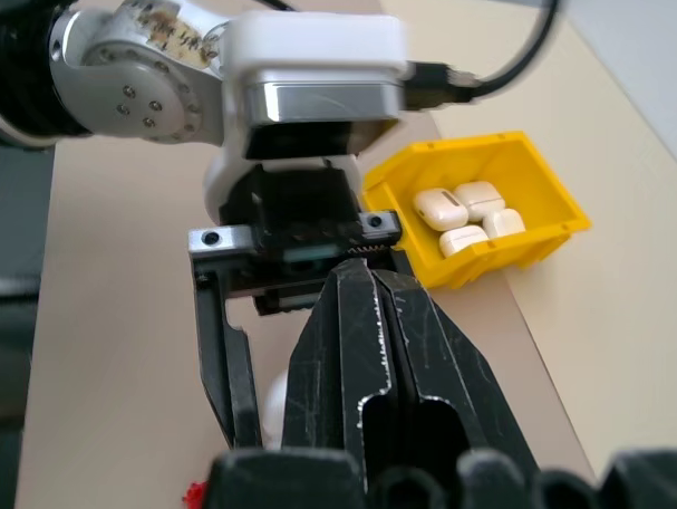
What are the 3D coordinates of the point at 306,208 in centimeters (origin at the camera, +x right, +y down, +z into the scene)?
(-1.2, -1.7, 15.8)

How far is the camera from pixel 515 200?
44.4 centimetres

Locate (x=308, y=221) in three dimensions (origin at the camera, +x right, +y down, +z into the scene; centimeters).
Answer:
(-1.1, -1.2, 15.6)

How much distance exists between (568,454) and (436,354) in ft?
1.210

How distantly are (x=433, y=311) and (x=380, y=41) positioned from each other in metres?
0.076

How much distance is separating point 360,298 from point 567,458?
36.9 cm

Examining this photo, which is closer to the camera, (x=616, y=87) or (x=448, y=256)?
(x=448, y=256)

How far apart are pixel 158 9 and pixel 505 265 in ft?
1.165

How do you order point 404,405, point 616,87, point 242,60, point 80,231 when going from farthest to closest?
point 616,87
point 80,231
point 242,60
point 404,405

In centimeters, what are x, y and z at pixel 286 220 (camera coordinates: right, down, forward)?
(-1.8, -1.2, 15.4)

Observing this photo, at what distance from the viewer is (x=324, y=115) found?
0.110m

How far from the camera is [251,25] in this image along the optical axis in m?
0.105

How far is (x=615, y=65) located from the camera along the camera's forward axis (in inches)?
27.04

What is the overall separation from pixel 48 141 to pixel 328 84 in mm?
202

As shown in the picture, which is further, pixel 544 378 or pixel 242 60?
pixel 544 378

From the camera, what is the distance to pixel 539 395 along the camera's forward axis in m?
0.376

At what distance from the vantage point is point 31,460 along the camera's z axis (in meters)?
0.248

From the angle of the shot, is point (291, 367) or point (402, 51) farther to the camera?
point (402, 51)

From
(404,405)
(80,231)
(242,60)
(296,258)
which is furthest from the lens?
(80,231)

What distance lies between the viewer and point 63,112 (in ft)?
0.703

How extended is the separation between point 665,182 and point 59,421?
0.752 metres

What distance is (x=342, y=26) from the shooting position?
110mm

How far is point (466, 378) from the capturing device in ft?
0.206
